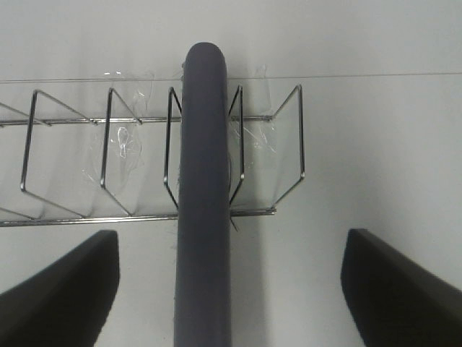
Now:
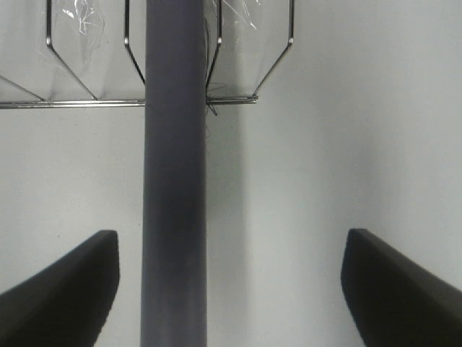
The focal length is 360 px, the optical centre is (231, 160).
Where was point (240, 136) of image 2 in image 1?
[261, 246]
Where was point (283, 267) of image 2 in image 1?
out of view
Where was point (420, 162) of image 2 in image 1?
[438, 270]
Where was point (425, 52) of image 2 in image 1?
[429, 165]
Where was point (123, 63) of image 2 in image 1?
[155, 182]
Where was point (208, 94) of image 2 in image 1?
[231, 208]
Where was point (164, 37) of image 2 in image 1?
[197, 177]
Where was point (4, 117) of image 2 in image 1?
[48, 233]
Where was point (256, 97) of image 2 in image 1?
[274, 210]
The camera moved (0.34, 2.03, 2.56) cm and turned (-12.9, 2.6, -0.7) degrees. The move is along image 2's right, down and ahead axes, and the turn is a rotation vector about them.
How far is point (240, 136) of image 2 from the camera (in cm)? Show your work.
Match in image 1: (261, 246)
Lens distortion: small
Without the rotation = (261, 246) rotated by (12.9, -2.6, 0.7) degrees = (243, 163)
Parallax in y = 163 - 136 = 27 px
Pixels from centre = 163 - 160 = 3 px
Depth = (focal length × move down - pixels from centre × move ahead) / parallax = (360 × 2.03 - 3 × 2.56) / 27 = (730.8 - 7.68) / 27 = 723.12 / 27 = 26.8 cm
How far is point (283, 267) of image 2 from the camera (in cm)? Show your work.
Match in image 1: out of view, so can't triangulate
Depth ≈ 27.3 cm
